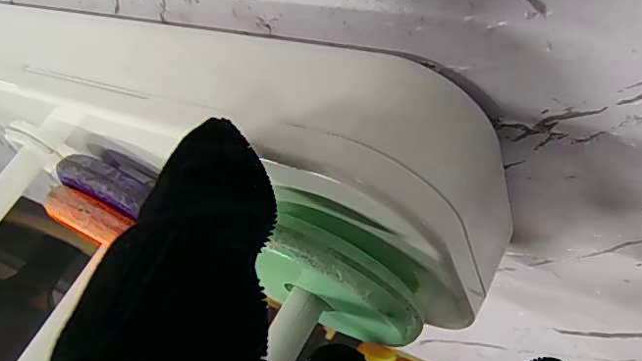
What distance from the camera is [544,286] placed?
180 millimetres

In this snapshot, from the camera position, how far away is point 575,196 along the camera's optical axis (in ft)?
0.41

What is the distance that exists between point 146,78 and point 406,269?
81 mm

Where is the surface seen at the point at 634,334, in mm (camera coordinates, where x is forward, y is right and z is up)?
(172, 110, -53)

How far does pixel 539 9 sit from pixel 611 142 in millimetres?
34

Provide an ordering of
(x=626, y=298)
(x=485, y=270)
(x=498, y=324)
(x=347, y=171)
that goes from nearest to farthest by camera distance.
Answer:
(x=347, y=171) < (x=485, y=270) < (x=626, y=298) < (x=498, y=324)

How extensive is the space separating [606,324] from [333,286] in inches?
4.66

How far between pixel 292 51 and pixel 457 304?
70mm

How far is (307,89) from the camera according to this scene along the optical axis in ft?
0.39

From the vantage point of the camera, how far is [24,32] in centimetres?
18.7

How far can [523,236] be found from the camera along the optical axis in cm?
15.8

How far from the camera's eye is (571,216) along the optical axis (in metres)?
0.14

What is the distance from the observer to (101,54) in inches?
6.27

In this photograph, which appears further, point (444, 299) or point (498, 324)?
point (498, 324)

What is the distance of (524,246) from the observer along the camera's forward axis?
162 mm

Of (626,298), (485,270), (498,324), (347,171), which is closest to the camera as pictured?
(347,171)

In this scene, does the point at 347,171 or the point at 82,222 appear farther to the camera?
the point at 82,222

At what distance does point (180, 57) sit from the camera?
0.14m

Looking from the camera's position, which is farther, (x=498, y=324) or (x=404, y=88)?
(x=498, y=324)

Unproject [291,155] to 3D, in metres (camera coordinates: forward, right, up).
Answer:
(0.109, -0.005, 0.005)

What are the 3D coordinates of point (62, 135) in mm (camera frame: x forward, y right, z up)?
(179, -79, 13)

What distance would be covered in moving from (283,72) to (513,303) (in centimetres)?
14.1

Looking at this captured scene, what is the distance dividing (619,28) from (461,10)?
0.091 feet
